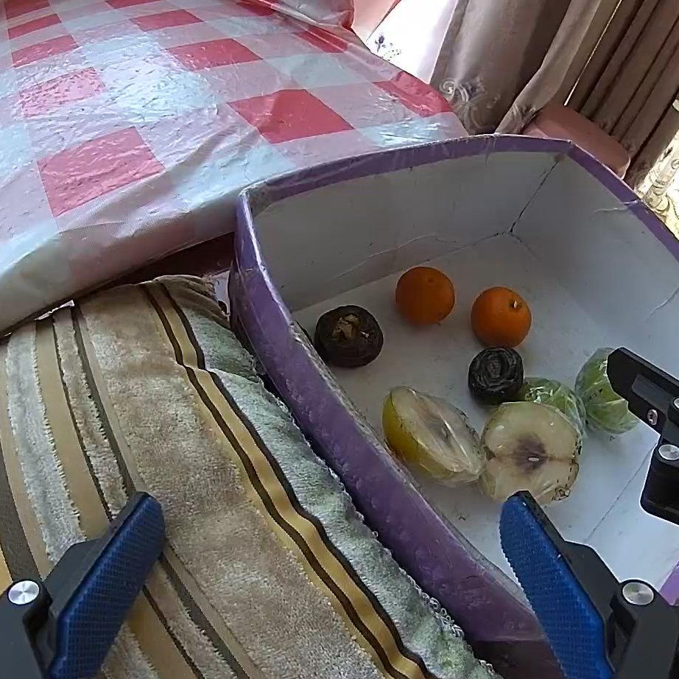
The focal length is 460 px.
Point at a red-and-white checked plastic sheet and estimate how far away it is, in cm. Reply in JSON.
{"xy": [42, 100], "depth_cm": 20.5}
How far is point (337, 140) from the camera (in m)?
0.223
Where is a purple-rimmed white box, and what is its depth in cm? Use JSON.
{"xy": [533, 216], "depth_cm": 36.9}
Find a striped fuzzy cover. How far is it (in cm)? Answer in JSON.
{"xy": [279, 665], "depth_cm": 9.3}
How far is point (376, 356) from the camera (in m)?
0.285
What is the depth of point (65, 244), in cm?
15.3
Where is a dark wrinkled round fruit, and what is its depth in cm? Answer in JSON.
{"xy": [349, 336], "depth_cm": 27.2}
